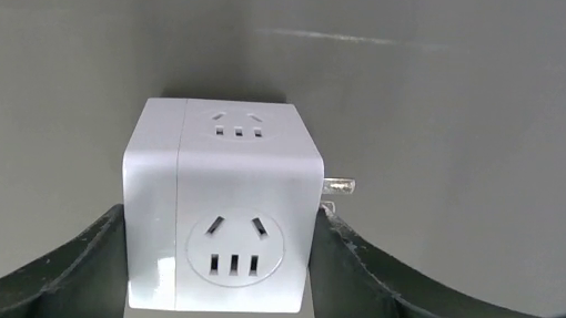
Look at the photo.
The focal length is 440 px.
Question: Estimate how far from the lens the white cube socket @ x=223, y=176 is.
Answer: 0.122 meters

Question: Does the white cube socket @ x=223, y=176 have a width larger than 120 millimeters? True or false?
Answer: False

